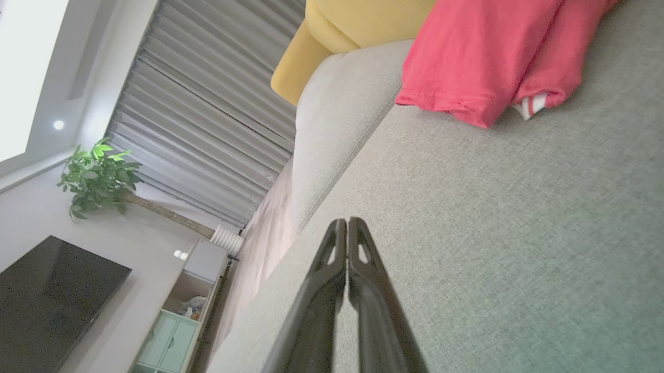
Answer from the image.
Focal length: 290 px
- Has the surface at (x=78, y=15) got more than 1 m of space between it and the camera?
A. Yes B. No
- A. Yes
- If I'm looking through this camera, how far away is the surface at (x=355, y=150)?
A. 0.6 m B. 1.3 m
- A. 0.6 m
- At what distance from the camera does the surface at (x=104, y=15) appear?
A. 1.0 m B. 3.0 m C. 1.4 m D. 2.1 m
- B. 3.0 m
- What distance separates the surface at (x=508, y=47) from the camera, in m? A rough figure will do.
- 0.2 m
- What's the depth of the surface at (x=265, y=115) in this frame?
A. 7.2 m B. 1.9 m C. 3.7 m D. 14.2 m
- C. 3.7 m
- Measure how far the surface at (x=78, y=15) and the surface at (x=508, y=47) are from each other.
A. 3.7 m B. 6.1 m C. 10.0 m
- A. 3.7 m
